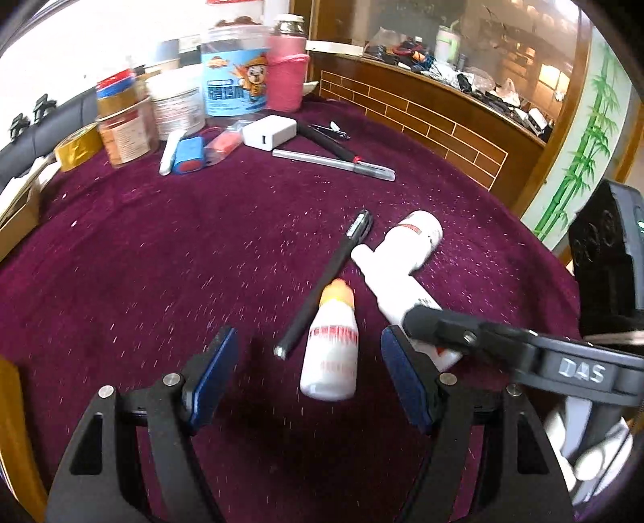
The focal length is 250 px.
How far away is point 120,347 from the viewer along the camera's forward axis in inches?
4.74

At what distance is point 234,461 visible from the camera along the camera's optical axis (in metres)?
0.093

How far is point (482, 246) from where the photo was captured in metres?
0.208

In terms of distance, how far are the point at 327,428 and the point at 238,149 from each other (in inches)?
11.79

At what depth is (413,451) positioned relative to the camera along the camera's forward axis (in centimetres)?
10.0

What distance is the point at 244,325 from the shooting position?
14.3 centimetres

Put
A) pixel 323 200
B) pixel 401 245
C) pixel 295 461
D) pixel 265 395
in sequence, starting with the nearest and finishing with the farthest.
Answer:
1. pixel 295 461
2. pixel 265 395
3. pixel 401 245
4. pixel 323 200

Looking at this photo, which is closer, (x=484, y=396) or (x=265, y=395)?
(x=484, y=396)

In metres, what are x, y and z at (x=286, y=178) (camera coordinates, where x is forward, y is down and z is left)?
(0.241, -0.087, 0.023)

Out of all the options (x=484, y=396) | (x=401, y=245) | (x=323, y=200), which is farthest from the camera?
(x=323, y=200)

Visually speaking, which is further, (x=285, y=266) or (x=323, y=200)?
(x=323, y=200)

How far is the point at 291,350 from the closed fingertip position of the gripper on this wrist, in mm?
19

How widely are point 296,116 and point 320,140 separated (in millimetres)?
105

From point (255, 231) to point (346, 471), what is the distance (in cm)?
17.6

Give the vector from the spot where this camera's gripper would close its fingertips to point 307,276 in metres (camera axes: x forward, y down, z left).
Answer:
(0.039, -0.026, 0.001)

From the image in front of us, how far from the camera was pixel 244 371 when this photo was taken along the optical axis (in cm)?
12.6

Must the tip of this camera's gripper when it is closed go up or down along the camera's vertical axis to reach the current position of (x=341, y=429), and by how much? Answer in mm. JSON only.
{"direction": "down", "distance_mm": 53}

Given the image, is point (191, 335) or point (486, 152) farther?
point (486, 152)

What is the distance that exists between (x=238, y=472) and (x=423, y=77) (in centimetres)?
100.2

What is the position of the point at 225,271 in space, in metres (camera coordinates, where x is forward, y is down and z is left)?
(0.166, 0.005, 0.059)

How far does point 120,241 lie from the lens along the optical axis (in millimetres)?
174

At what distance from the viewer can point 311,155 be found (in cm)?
26.2

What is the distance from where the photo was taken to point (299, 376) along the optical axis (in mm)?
127

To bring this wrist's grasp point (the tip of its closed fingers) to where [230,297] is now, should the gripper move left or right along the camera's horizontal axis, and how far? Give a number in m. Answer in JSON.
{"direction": "left", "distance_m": 0.051}

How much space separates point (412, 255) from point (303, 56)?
350 millimetres

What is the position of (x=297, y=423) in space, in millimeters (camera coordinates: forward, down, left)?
(110, 83, 6)

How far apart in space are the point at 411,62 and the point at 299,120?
2.417 ft
